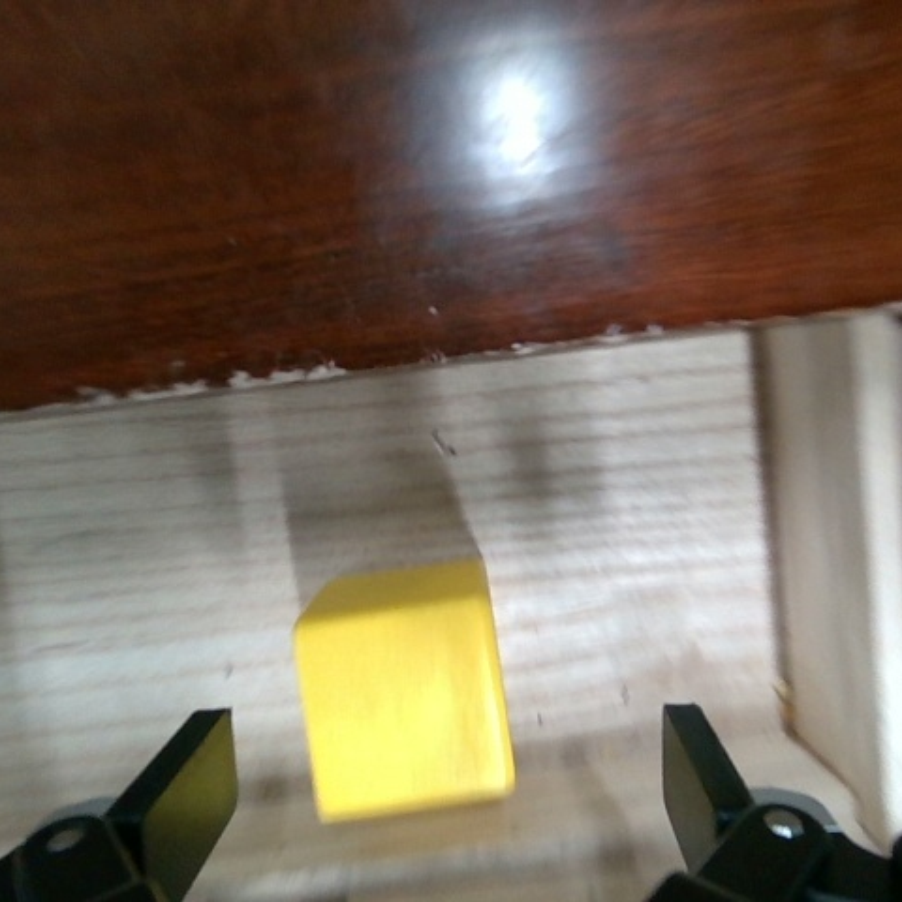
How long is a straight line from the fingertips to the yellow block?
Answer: 23 mm
